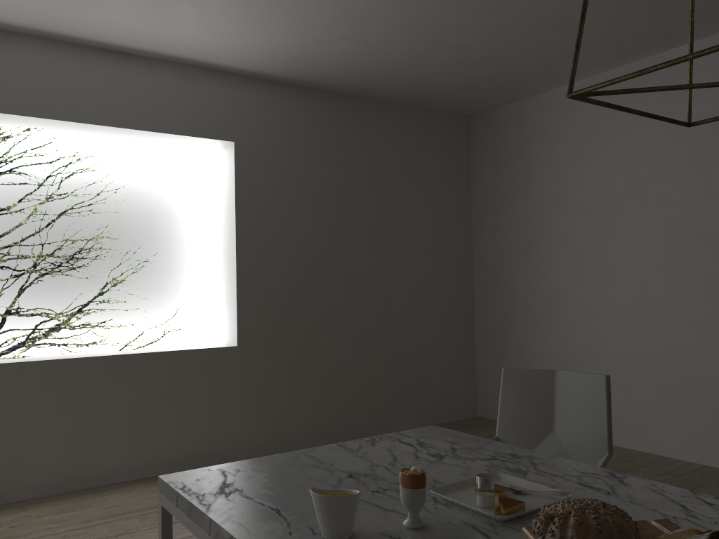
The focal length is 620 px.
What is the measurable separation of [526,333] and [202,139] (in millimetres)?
2600

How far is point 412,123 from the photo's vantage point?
466cm

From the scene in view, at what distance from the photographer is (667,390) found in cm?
364

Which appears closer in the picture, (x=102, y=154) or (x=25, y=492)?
(x=25, y=492)

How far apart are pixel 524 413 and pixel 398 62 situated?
2406mm

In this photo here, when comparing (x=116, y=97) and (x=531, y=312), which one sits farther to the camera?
(x=531, y=312)

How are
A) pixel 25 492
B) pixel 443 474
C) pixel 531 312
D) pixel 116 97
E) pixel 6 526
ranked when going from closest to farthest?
1. pixel 443 474
2. pixel 6 526
3. pixel 25 492
4. pixel 116 97
5. pixel 531 312

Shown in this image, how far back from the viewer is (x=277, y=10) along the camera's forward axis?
300cm

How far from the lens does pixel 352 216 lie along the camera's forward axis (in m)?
4.32

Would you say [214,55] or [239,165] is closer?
[214,55]

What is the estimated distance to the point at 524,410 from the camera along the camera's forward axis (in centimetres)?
208

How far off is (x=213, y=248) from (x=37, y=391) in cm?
142

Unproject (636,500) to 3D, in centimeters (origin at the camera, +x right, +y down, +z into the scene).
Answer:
(56, 47, 126)

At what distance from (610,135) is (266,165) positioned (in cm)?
219

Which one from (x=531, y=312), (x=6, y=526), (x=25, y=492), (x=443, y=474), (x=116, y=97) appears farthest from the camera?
(x=531, y=312)

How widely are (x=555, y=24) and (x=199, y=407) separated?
289 centimetres

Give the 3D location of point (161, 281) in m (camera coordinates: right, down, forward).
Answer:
(-1.26, 0.07, 3.97)

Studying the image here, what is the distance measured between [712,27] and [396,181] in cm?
213

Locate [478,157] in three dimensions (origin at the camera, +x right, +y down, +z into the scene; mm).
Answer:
(937, -882, 4904)

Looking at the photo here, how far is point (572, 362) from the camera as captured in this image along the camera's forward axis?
4.18 m

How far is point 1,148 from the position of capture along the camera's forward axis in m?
3.50

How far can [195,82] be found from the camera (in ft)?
12.2

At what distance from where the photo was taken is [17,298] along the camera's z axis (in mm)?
3515
